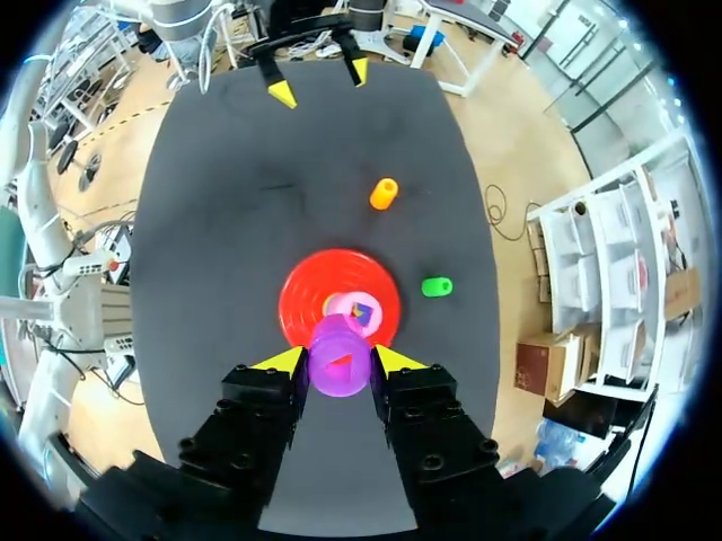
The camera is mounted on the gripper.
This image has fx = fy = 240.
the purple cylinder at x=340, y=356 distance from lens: 10 cm
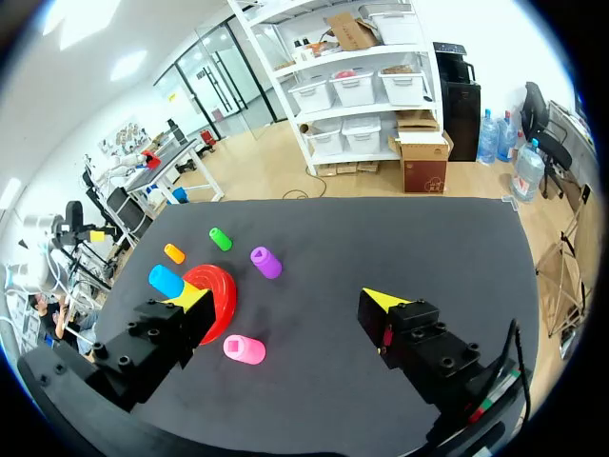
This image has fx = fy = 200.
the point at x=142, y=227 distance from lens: 179 cm
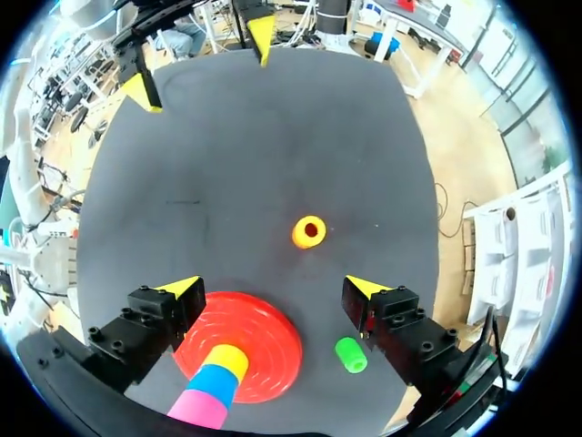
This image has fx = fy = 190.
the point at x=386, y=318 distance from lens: 6 cm
